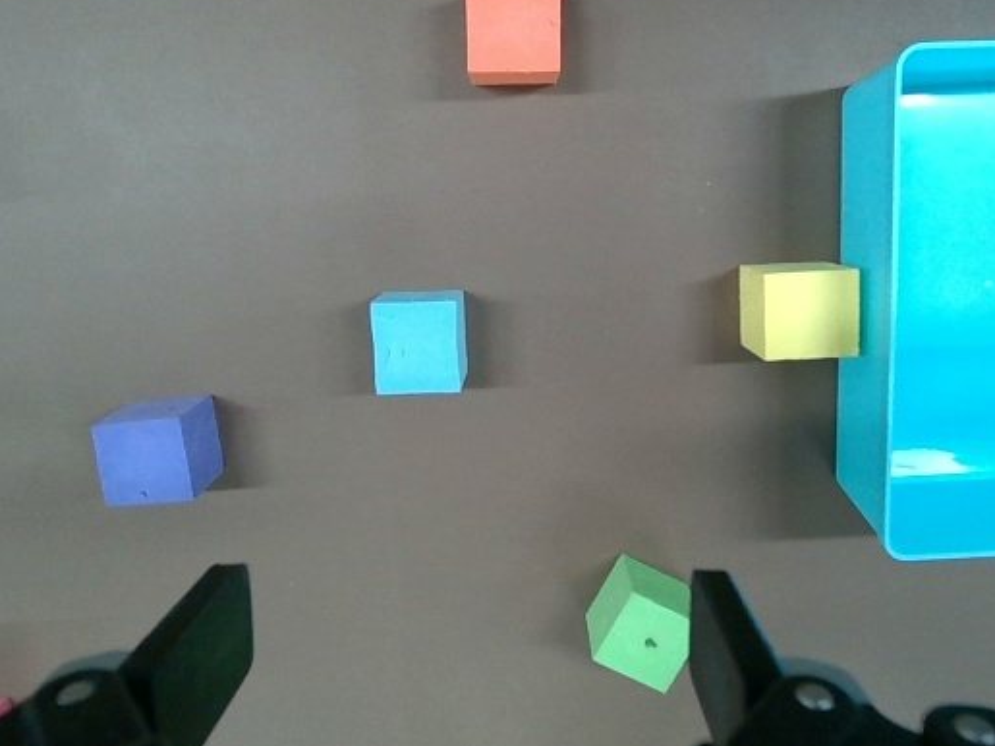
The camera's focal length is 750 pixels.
[request] A gripper heading camera-right to come level with the blue block seen at [159, 447] halts here. Which error is this, stopped short or overshot?
[reply] overshot
[request] To get the blue block seen at [159, 447] more centred, should the arm rotate the camera a bit left?
[reply] yes
[request] Would turning the camera left swing it toward or away from the cube seen at [798, 306]?
[reply] away from
